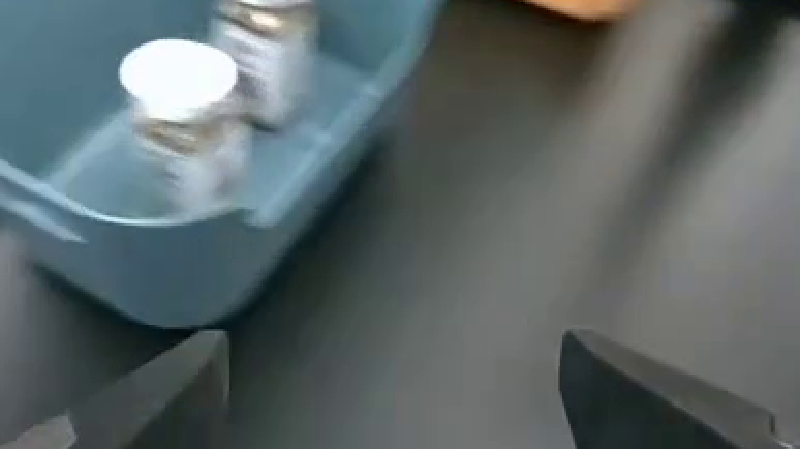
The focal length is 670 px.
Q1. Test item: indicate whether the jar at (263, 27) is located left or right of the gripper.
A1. left

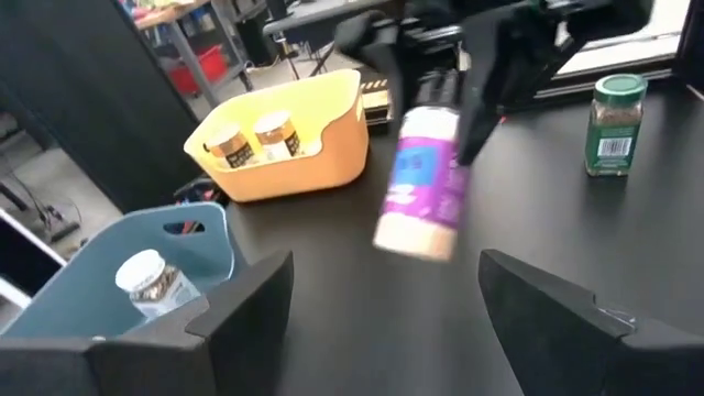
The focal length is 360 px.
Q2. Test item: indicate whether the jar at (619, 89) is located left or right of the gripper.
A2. right

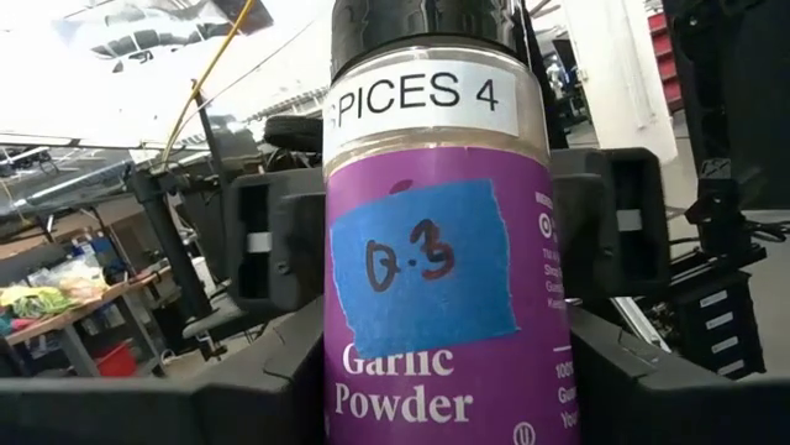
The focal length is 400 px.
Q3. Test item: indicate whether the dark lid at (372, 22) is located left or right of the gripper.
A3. left

